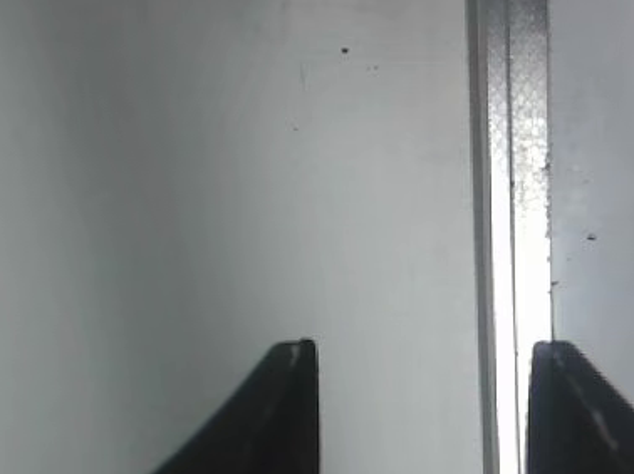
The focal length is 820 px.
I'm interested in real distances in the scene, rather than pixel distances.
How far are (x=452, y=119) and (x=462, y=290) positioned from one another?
52mm

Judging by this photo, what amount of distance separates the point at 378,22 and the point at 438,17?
0.017 m

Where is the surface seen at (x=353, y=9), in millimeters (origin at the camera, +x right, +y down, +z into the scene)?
(10, -62, 221)

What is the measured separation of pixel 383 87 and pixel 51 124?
9.3cm

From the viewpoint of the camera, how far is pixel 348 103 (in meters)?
0.229

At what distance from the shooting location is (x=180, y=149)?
0.236m

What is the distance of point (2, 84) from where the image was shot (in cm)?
23.4

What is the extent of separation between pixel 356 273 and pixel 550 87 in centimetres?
7.8

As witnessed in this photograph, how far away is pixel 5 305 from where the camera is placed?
0.253 metres

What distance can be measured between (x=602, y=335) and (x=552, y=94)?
0.074 metres

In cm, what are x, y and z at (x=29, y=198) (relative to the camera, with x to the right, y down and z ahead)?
(-8.1, -1.1, 24.3)

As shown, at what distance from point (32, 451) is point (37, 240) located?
68 mm

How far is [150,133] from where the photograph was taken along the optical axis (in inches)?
9.26

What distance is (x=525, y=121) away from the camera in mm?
221

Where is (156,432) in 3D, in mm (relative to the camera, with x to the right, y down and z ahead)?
(-48, 59, 263)

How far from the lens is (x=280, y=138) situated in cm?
23.3

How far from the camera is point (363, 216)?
0.783ft

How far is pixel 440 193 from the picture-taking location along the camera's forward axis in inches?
9.26
